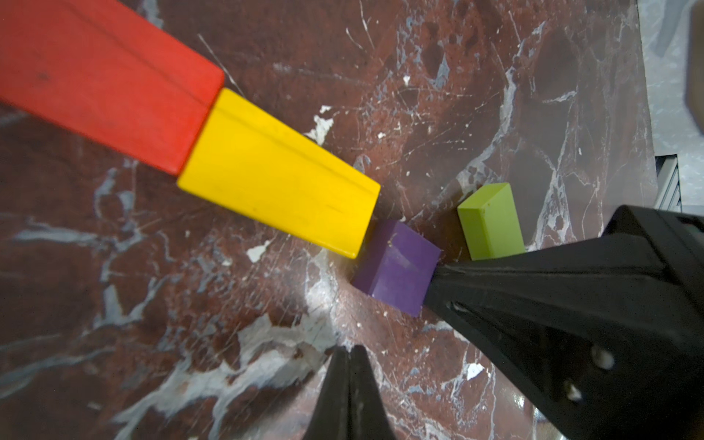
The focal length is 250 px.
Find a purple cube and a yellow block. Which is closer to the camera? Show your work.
Purple cube: pixel (397, 268), depth ≈ 10.0 cm
Yellow block: pixel (255, 168), depth ≈ 7.3 cm
Depths: 7.3 < 10.0
Answer: yellow block
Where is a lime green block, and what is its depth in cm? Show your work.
Pixel: (487, 209)
Edge pixels: (462, 228), (517, 215)
Apparent span = √((517 − 462)² + (228 − 215)²) = 57 px
True span ≈ 3.2 cm
Depth = focal length × true span ÷ apparent span = 250 × 3.2 ÷ 57 = 14.0 cm
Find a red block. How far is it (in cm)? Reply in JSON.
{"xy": [94, 70], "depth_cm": 5.5}
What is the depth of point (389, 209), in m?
0.116
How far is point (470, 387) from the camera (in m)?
0.153
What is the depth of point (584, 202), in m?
0.225
